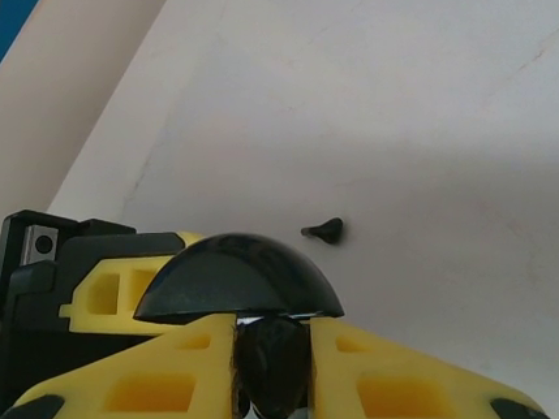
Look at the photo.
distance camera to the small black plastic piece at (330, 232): 12.0 inches
